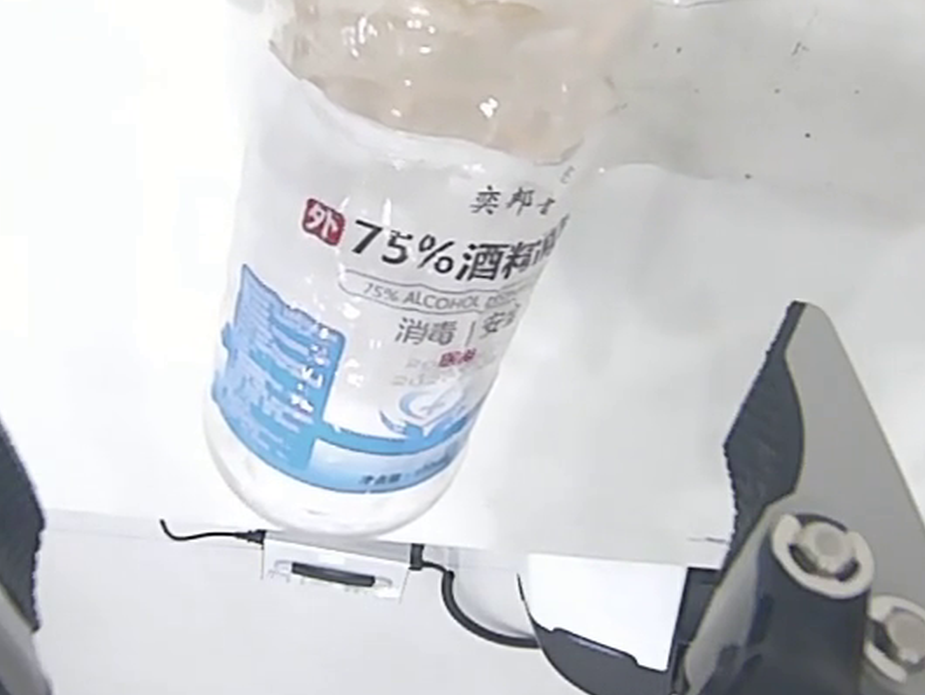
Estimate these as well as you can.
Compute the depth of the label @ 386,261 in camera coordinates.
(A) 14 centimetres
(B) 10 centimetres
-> (A)
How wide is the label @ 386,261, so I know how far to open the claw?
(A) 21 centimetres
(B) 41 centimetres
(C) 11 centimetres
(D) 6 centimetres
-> (D)
